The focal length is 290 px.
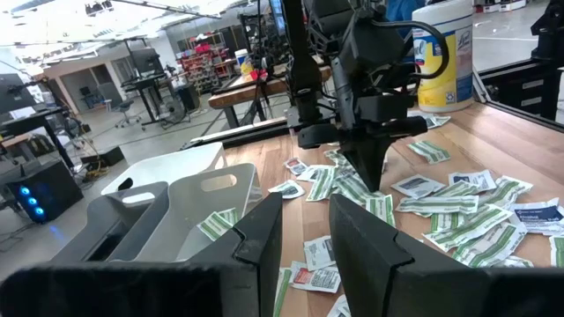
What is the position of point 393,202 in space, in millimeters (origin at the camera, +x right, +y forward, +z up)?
(149, 391, -56)

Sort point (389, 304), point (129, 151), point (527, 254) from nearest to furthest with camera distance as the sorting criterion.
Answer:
point (389, 304), point (527, 254), point (129, 151)

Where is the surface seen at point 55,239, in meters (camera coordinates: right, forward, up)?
(-1.989, 2.450, -0.676)

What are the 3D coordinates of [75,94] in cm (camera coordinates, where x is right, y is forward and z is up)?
(-358.5, 484.6, 115.8)

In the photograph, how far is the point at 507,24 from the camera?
3910 millimetres

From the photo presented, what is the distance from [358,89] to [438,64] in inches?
13.17

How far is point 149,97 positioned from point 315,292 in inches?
213.37

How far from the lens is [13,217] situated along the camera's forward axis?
10.588 feet

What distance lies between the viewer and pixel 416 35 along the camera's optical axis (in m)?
0.618

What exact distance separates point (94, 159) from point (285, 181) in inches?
154.59

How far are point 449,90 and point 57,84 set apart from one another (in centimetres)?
581.0

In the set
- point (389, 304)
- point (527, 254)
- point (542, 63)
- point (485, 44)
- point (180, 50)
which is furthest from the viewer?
point (180, 50)

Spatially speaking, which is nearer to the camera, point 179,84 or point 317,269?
point 317,269

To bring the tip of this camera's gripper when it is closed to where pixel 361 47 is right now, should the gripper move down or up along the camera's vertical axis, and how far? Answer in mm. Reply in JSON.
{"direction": "up", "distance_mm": 157}

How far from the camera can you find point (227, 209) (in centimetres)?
44.4

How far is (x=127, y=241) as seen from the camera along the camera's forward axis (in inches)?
13.39

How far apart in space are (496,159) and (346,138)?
22.2 cm

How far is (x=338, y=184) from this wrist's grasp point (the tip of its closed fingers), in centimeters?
37.2

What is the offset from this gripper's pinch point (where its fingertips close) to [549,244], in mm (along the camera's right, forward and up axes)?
(241, 158, -59)

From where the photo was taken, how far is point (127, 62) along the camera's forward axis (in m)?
4.843

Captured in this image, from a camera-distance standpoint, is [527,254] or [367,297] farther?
[527,254]

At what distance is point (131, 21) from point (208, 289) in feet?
18.341

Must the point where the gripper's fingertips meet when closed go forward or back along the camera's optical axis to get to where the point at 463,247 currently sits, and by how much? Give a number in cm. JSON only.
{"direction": "forward", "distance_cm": 18.1}

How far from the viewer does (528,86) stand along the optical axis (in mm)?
747

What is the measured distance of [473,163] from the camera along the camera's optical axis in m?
0.422

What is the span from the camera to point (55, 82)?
15.067ft

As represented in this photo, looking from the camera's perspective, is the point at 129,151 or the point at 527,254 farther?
the point at 129,151
